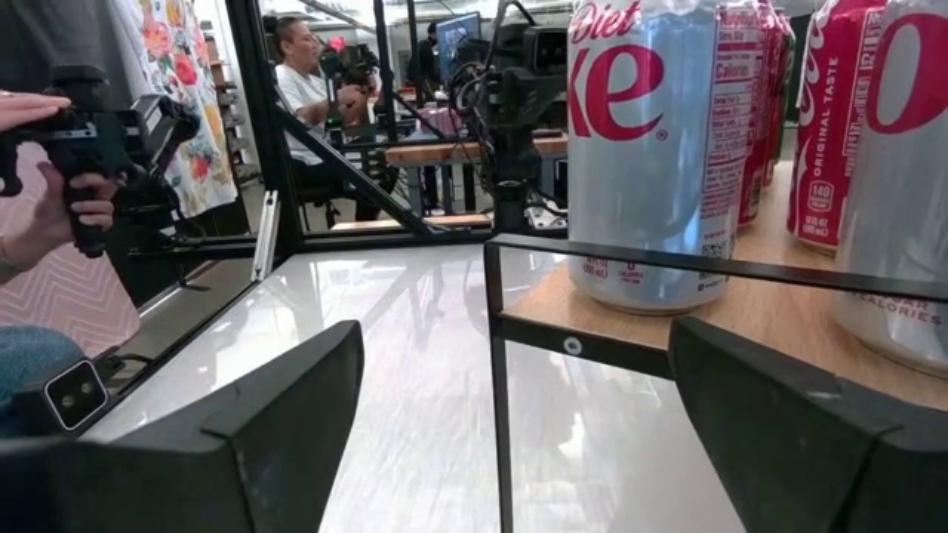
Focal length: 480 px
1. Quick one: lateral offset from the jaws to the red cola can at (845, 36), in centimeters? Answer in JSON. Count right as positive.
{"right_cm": 14.9}
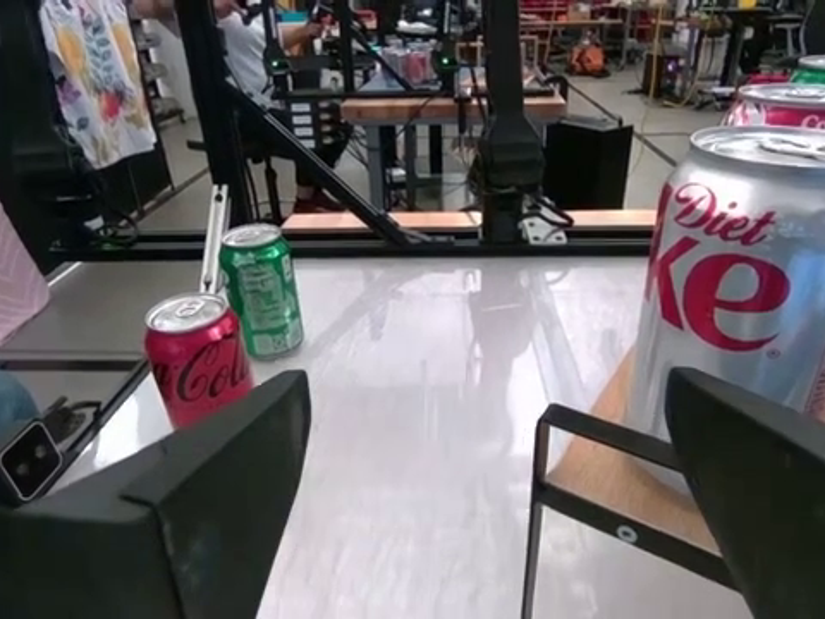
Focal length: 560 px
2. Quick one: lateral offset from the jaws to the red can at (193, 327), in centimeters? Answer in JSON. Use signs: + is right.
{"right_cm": -18.4}
